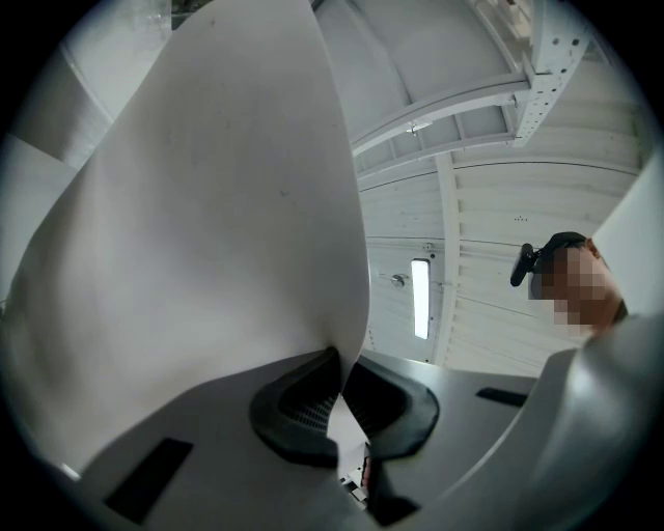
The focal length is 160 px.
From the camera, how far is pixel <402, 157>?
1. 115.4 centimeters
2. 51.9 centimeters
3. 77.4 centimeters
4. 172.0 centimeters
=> 2.
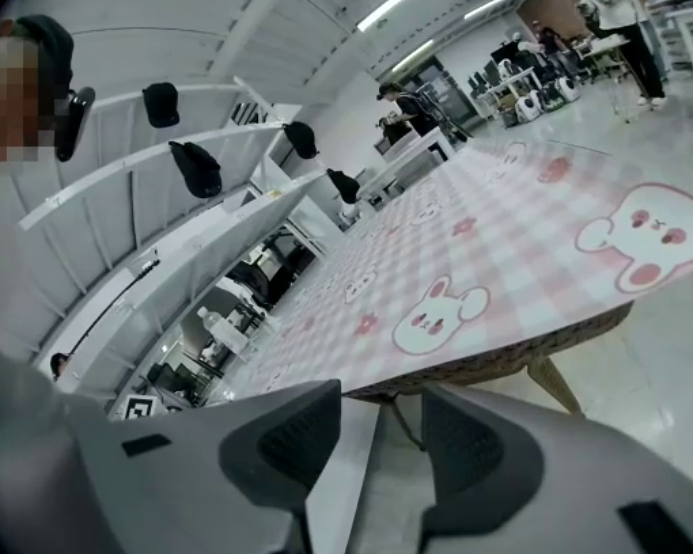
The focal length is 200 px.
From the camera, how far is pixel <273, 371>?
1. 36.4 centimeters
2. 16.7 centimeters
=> 1.
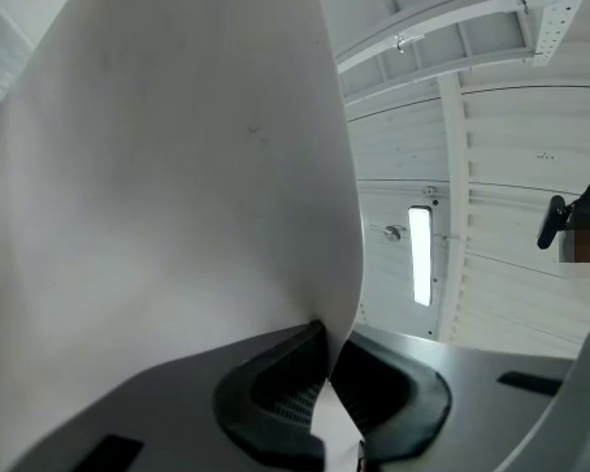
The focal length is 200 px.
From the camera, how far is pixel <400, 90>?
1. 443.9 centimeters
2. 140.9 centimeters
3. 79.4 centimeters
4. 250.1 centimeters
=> 2.
